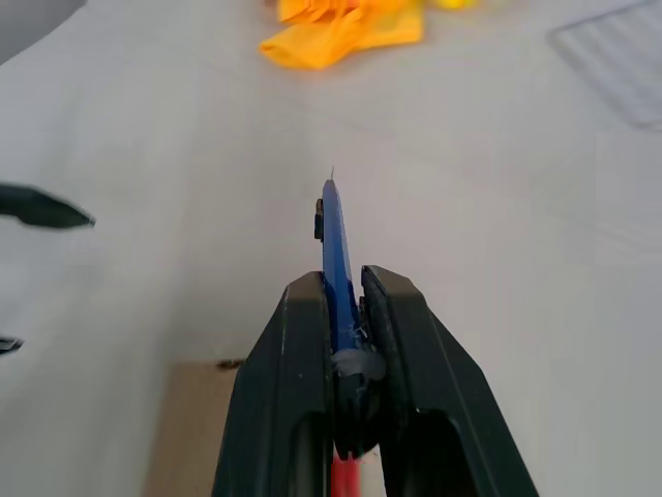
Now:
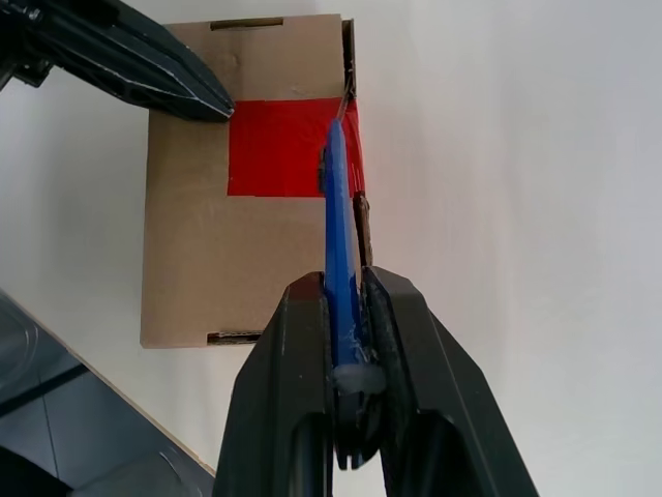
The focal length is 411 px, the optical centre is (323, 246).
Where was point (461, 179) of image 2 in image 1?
out of view
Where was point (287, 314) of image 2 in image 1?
on the gripper
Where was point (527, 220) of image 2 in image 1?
out of view
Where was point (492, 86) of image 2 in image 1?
[538, 389]
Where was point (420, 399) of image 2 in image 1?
on the gripper
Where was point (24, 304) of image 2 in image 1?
out of view
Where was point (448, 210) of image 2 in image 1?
out of view
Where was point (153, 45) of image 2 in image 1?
moved
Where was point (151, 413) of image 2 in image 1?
out of view
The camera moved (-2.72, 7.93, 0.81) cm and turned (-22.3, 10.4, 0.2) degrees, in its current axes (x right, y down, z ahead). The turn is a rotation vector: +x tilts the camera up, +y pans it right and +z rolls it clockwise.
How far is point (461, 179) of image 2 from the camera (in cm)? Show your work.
In image 1: out of view, so can't triangulate
Estimated depth ~ 23.1 cm
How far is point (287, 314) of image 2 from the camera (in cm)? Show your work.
In image 1: it moves with the camera, so can't triangulate
Estimated depth ~ 7.2 cm
